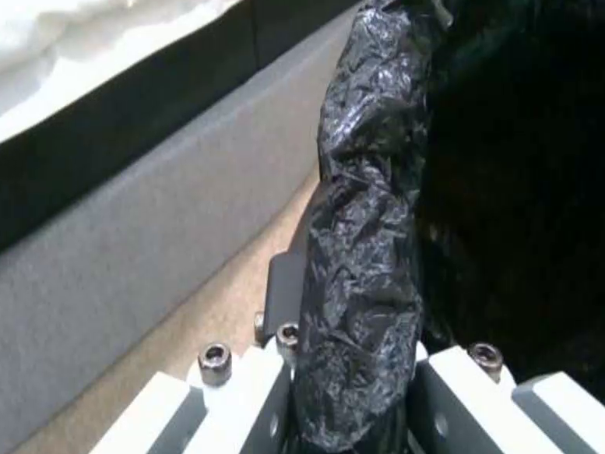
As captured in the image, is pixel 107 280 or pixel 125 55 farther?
pixel 107 280

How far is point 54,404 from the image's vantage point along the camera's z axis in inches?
16.69

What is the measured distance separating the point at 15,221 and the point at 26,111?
3.96 inches

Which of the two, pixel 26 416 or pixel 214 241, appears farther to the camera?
pixel 214 241

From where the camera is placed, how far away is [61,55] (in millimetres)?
286

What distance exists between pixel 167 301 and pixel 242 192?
6.46 inches

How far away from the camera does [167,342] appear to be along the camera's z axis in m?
0.496

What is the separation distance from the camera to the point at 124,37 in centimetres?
34.2

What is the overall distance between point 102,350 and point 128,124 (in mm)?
207

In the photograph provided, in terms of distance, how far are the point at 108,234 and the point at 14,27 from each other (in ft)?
0.659

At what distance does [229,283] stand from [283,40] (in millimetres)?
316

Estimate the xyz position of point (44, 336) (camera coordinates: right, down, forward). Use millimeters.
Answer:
(-273, 87, 392)

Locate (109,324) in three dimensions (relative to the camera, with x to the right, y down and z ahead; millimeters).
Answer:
(-233, 88, 449)

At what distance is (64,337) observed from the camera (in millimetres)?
410

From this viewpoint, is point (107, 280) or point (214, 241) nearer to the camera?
point (107, 280)

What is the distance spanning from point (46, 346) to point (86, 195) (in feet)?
0.433

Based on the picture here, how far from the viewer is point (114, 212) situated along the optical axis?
41.6cm

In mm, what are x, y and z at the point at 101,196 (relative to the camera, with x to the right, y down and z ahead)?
(-213, -24, 398)

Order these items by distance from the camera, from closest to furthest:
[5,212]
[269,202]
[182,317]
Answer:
[5,212]
[182,317]
[269,202]

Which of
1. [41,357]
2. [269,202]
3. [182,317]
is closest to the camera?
[41,357]

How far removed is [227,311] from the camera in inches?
20.83

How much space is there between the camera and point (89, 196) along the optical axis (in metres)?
0.389

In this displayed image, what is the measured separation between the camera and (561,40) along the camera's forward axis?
162mm
